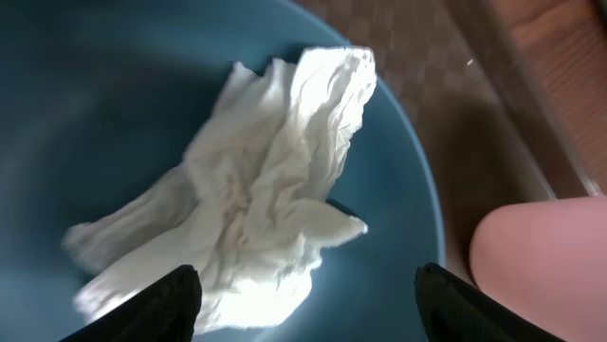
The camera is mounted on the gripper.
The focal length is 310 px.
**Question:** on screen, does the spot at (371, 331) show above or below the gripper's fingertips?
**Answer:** below

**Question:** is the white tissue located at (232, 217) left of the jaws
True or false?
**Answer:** true

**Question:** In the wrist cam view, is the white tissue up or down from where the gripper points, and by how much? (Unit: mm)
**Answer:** up by 2 millimeters

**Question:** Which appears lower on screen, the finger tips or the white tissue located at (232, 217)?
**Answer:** the finger tips

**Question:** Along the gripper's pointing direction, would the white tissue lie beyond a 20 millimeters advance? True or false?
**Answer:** true

